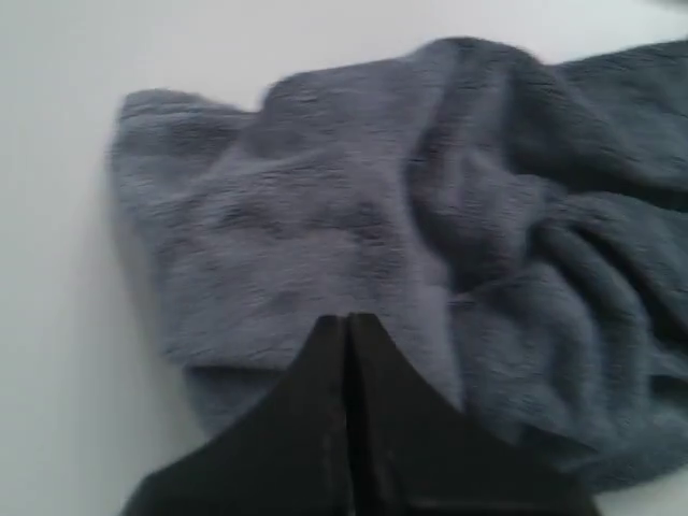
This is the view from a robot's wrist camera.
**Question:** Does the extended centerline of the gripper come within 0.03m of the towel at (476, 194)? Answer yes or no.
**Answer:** No

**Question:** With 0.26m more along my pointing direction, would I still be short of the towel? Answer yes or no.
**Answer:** No

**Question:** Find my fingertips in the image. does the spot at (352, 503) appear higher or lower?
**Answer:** Lower

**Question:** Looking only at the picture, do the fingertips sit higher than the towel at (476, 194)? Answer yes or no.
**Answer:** No

